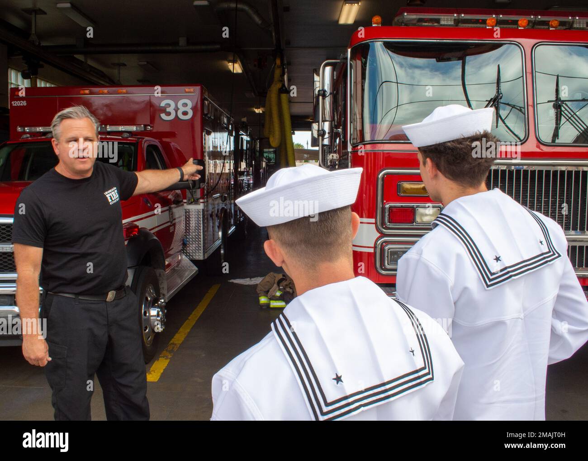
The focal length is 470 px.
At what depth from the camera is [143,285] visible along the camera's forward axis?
4.58 metres

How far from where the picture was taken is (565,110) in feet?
15.2

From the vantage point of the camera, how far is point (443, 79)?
446 centimetres

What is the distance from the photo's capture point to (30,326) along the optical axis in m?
2.65

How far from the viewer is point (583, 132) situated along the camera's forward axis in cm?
464

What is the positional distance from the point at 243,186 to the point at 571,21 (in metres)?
9.22

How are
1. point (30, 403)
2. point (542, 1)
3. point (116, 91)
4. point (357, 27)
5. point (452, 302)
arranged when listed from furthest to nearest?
point (357, 27)
point (542, 1)
point (116, 91)
point (30, 403)
point (452, 302)

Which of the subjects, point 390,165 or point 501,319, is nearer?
point 501,319

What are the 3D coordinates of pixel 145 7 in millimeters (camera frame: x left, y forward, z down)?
(3452, 11055, -5180)

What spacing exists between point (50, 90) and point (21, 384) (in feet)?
14.9

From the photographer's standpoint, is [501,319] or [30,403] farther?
[30,403]

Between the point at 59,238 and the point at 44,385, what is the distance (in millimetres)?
2314

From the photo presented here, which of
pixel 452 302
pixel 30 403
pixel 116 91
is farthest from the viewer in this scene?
pixel 116 91

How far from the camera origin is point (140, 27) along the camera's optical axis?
1255 centimetres

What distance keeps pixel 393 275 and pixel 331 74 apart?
2128 millimetres

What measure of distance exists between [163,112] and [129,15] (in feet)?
19.7

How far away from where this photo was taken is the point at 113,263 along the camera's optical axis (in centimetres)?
303

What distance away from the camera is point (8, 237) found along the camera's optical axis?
4.18 m

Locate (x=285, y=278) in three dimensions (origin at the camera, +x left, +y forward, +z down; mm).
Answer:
(134, 7211, 732)

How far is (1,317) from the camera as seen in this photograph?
13.4 feet

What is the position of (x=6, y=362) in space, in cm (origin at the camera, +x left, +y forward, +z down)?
(303, 499, 139)

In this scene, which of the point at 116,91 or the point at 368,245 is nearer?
the point at 368,245

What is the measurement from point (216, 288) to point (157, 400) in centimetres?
401
